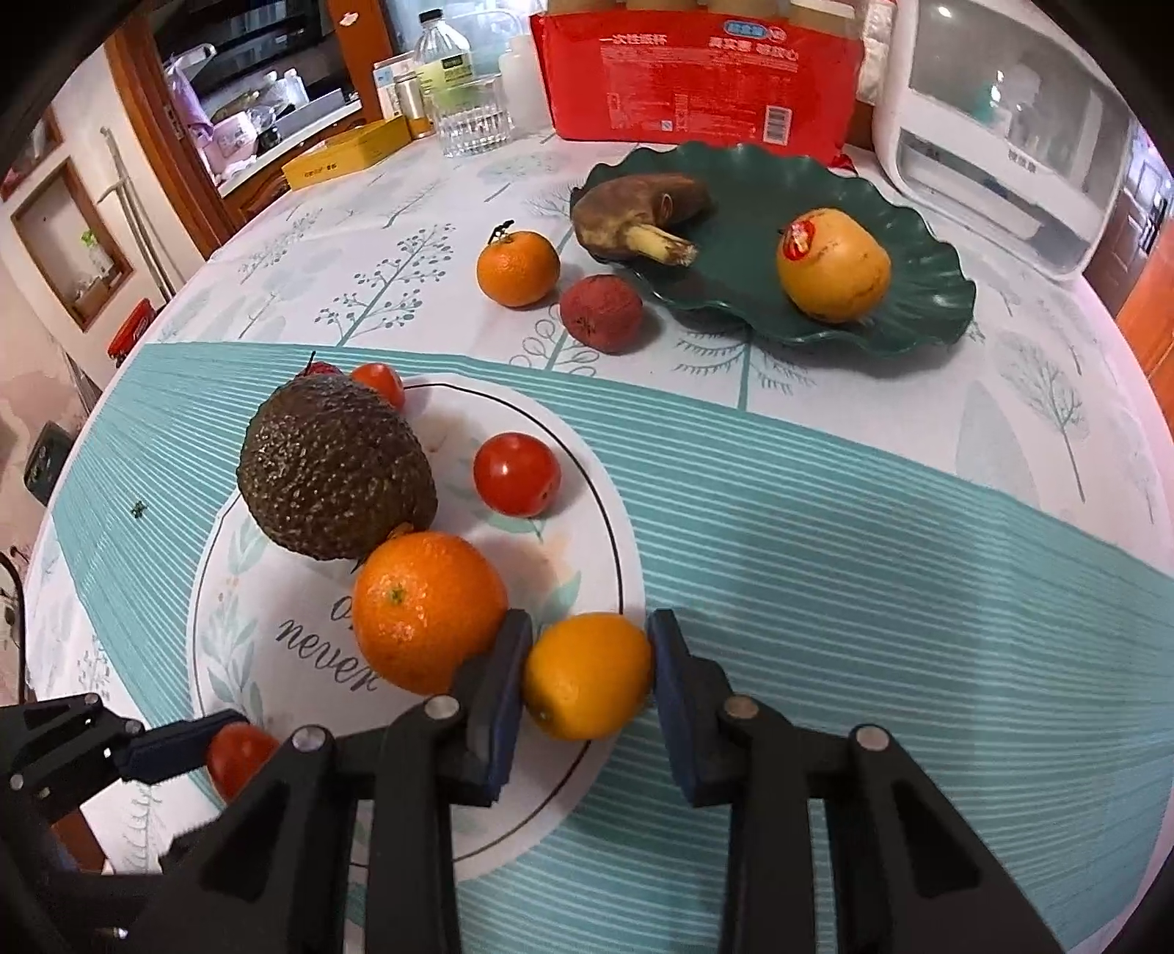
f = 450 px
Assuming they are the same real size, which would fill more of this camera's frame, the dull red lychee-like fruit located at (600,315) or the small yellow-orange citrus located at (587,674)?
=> the small yellow-orange citrus
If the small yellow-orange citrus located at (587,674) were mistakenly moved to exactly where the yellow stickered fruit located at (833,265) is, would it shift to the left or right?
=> right
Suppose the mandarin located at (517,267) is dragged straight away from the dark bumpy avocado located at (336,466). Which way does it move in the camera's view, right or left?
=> right
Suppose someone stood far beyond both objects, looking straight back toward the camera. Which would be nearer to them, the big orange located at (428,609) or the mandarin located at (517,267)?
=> the mandarin
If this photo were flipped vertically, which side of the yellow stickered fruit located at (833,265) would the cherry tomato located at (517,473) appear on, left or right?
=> left
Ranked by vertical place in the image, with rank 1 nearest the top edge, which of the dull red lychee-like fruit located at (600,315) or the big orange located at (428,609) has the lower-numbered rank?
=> the dull red lychee-like fruit
